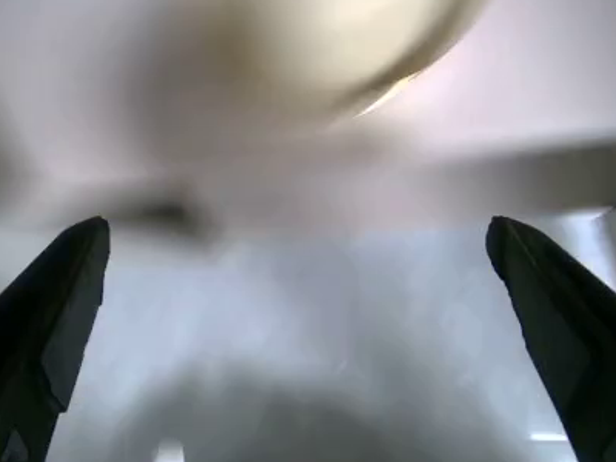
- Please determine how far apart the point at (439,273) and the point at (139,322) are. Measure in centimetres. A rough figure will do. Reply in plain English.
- It's about 42 cm.
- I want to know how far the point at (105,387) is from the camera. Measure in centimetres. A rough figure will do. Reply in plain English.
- Looks like 72 cm.
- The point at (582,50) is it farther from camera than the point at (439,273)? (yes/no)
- no
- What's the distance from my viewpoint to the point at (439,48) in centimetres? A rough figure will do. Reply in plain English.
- That's 24 cm.
